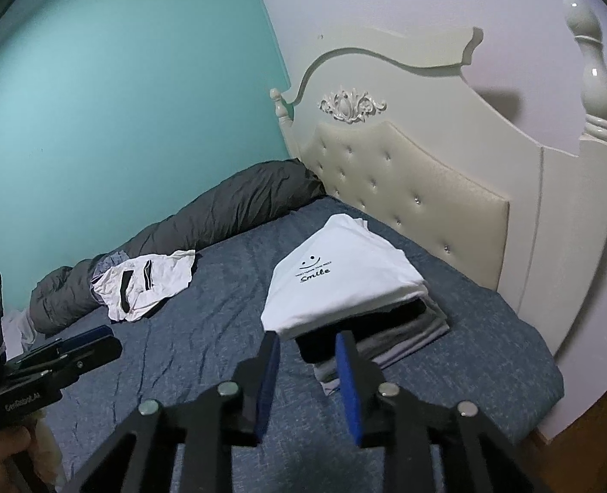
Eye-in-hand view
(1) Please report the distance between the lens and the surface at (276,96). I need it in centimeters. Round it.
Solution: 119
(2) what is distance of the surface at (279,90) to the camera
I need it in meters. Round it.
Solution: 1.20
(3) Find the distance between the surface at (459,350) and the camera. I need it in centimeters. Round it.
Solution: 37
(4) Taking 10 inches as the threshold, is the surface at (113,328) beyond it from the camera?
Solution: yes
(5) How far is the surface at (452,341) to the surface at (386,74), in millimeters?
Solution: 564
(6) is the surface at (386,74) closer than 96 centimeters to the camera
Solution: yes
